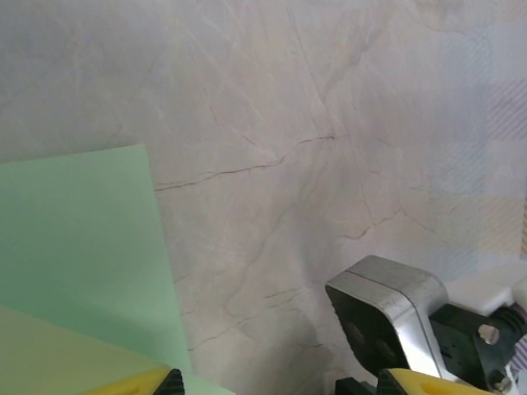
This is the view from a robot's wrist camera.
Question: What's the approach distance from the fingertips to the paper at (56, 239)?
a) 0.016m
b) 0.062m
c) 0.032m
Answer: a

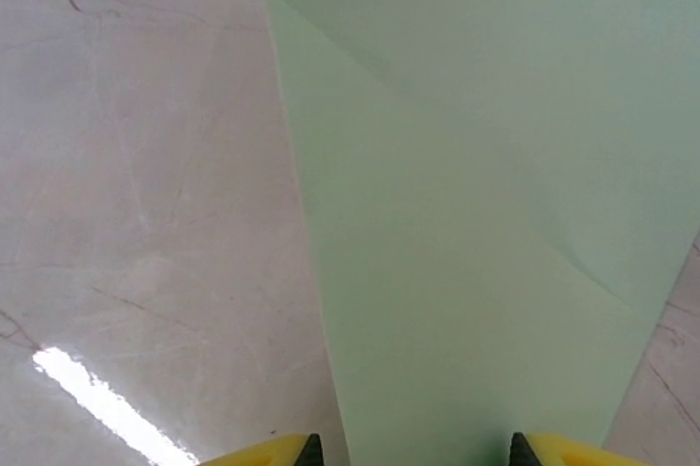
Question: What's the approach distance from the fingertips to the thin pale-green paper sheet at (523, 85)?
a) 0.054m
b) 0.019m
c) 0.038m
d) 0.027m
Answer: a

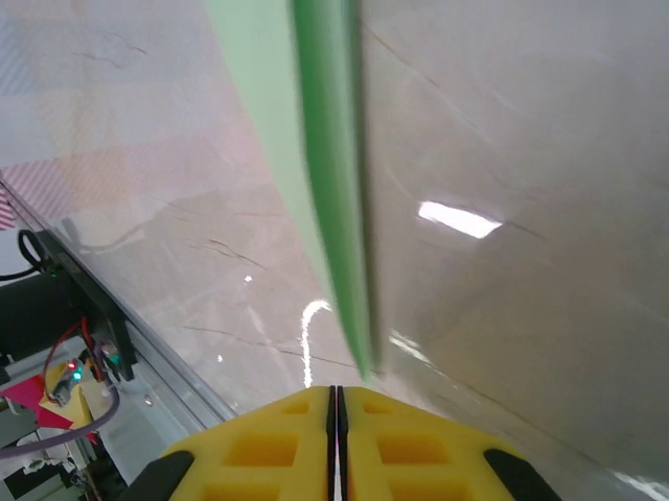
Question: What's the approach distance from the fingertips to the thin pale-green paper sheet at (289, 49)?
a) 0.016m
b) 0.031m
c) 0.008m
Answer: b

